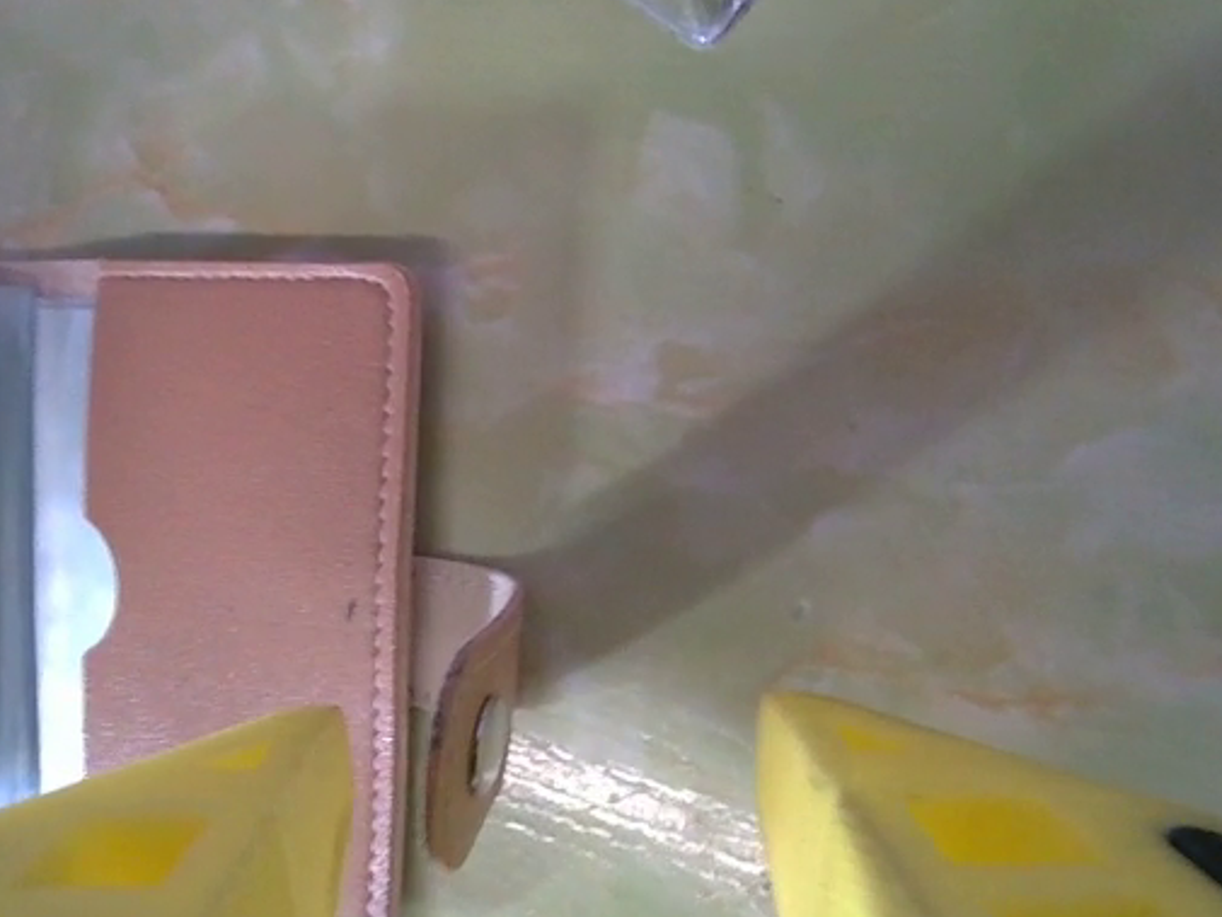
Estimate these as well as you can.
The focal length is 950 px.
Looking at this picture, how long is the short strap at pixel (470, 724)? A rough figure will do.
4 cm
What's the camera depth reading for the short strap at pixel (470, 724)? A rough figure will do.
12 cm
